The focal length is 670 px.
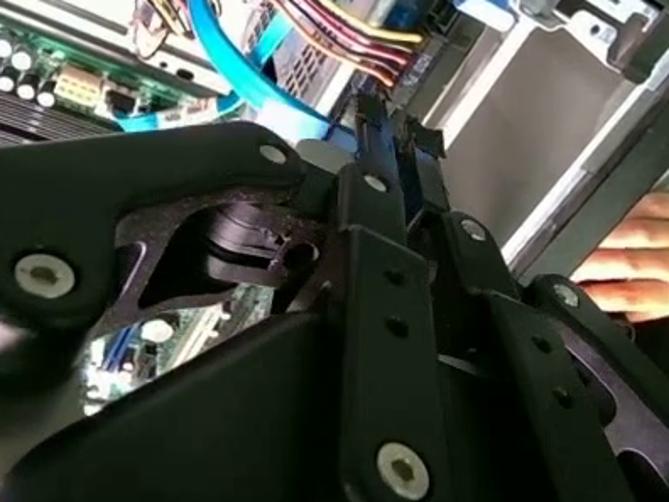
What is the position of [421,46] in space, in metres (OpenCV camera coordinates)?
(0.024, -0.057, 0.182)

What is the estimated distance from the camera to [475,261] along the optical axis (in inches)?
4.66

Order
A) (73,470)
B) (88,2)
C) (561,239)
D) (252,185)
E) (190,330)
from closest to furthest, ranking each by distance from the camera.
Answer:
(73,470), (252,185), (561,239), (88,2), (190,330)

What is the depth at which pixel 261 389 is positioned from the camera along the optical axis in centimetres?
7.7

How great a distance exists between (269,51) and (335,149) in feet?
0.474

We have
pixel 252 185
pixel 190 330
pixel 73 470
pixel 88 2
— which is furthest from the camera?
pixel 190 330

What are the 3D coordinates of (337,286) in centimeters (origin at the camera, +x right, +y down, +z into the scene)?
(0.0, 0.5, 9.1)

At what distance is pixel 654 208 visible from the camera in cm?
44.6

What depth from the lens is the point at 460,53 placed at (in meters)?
0.194

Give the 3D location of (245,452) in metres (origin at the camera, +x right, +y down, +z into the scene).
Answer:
(-0.009, 0.020, 0.069)

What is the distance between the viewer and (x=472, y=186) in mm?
297

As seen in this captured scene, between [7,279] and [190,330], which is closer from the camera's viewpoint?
[7,279]

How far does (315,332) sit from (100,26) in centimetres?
27.7

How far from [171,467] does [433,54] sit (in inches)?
5.79

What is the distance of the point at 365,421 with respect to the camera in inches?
2.72

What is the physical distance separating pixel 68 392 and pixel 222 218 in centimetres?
4.0

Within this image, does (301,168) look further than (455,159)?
No

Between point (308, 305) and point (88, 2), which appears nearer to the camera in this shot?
point (308, 305)

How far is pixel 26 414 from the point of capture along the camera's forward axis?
6.9 cm

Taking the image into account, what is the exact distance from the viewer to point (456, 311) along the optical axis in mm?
109

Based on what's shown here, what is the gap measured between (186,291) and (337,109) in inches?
4.56

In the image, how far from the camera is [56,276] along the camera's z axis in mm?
70
